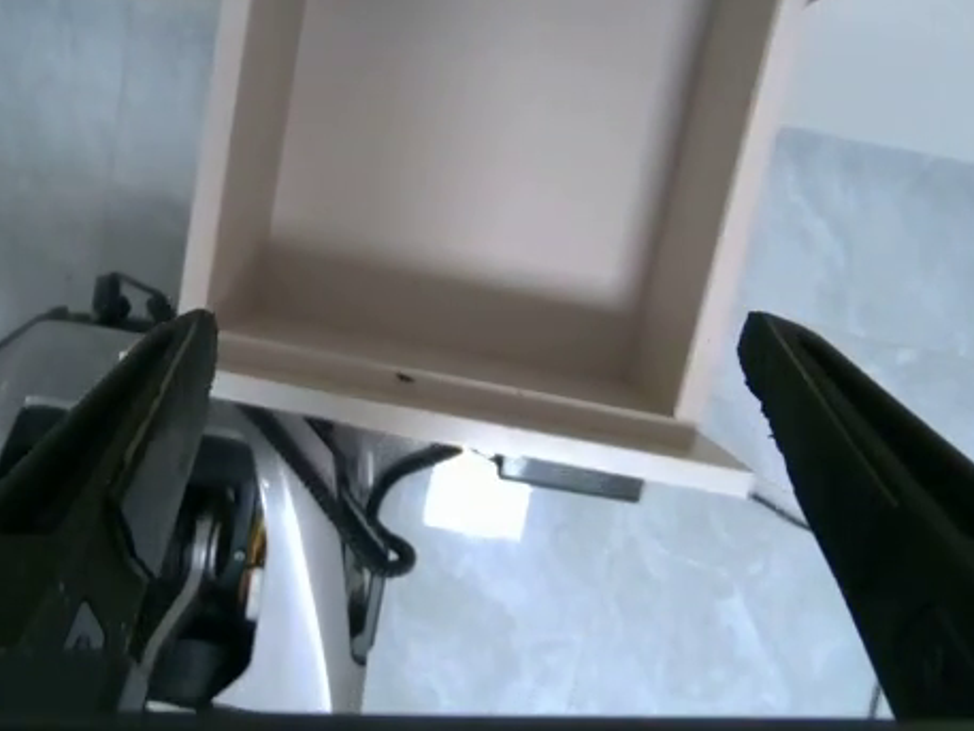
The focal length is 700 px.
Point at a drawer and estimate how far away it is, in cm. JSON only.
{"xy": [489, 133], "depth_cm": 58.0}
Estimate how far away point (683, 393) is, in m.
0.475
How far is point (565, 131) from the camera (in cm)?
58.1
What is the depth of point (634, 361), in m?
0.587
